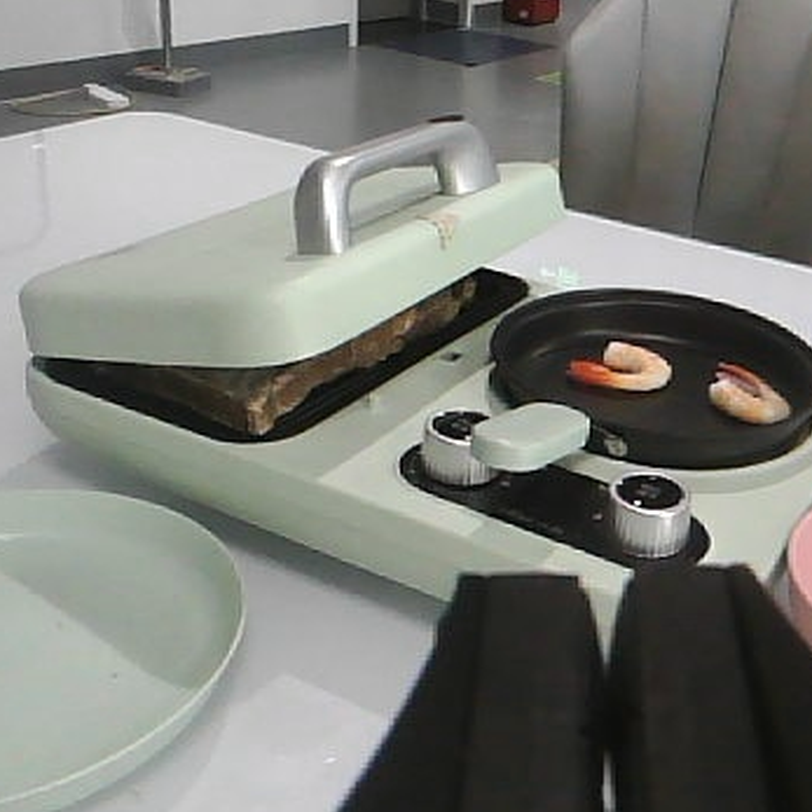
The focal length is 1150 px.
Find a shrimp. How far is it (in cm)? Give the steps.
Pixel: (628, 368)
Endpoints: (576, 358), (671, 374)
Span in pixels = √((671 − 576)² + (374 − 358)²) = 96 px
True span ≈ 5.2 cm
Depth = focal length × true span / span in pixels = 1150 × 5.2 / 96 = 62.3 cm
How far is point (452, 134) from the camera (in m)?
0.56
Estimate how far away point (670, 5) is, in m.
1.80
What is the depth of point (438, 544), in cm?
44.1
